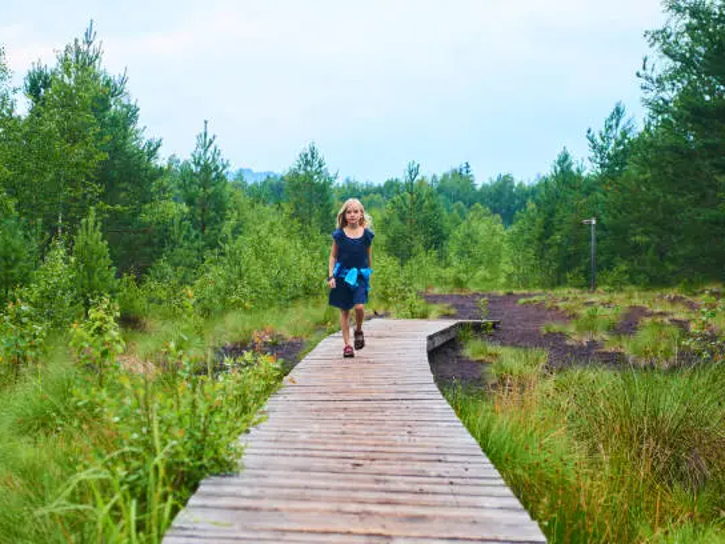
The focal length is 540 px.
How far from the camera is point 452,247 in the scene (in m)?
51.5

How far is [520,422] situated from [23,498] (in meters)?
3.66

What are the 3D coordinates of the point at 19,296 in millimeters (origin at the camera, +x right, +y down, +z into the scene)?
(-6852, 492, 10549)

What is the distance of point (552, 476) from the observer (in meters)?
3.62

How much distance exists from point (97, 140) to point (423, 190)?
25650mm

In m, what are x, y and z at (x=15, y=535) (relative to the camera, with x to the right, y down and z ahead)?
(-1.78, 1.35, 2.71)

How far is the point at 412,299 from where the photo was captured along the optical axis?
13.7m

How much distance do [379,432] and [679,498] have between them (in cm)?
228

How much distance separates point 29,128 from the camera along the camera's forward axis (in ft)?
65.5

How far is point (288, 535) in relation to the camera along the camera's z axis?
232 cm

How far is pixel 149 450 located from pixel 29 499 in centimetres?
84

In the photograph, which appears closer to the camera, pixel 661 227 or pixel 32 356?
pixel 32 356

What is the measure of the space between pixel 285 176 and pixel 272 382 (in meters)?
37.5

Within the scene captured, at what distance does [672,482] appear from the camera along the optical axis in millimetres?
4379

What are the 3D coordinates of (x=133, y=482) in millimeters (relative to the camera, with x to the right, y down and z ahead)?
(-1167, 1071, 2716)

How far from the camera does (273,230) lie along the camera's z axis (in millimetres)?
29762

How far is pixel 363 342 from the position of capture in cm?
739

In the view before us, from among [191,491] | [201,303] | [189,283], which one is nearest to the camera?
[191,491]

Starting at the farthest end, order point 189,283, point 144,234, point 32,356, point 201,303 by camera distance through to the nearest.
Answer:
point 144,234
point 189,283
point 201,303
point 32,356

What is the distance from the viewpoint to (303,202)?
4050 centimetres

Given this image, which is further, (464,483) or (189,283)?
(189,283)

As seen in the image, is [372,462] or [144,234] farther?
[144,234]

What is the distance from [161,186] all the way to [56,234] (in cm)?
560
